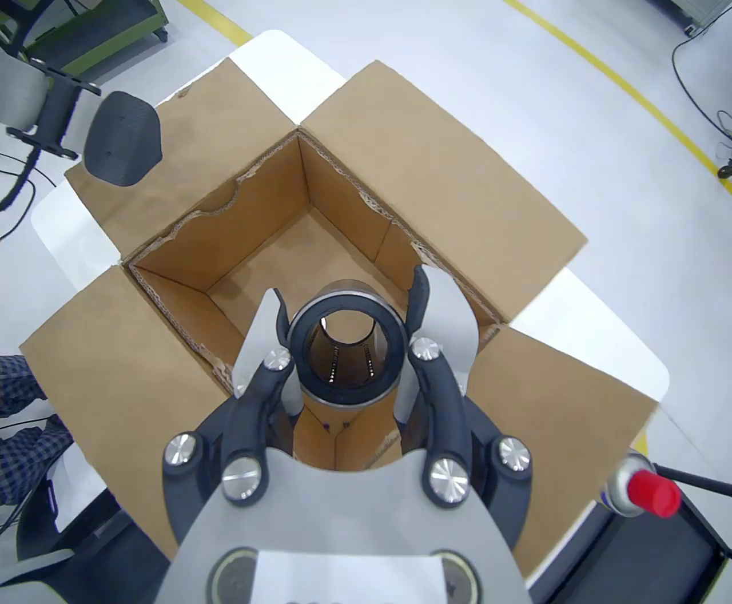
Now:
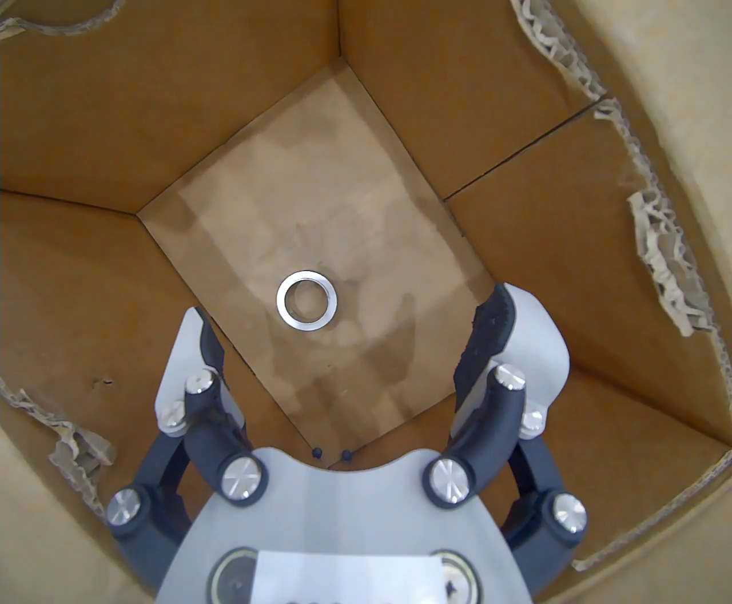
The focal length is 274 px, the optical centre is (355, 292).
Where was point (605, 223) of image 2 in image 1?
[413, 253]
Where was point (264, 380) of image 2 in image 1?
hidden
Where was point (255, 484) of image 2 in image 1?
on the gripper
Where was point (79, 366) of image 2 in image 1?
[212, 345]
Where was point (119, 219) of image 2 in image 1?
[200, 294]
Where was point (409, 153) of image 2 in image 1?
[351, 242]
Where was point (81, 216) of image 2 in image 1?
[188, 291]
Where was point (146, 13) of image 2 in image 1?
[238, 205]
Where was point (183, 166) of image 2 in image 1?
[234, 264]
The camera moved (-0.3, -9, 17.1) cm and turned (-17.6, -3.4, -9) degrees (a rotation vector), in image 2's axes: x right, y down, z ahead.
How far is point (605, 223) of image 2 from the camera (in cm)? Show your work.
Match in image 1: (413, 253)
Lens distortion: too large to triangulate
Depth ≈ 9.6 cm
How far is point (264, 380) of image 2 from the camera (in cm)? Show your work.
Match in image 1: hidden, so can't triangulate
Depth ≈ 24.1 cm
